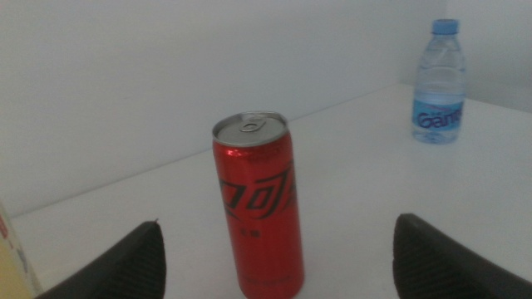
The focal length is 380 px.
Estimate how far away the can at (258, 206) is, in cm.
27.1
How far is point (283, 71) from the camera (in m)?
0.62
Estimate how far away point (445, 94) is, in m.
0.49
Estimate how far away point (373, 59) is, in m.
0.74
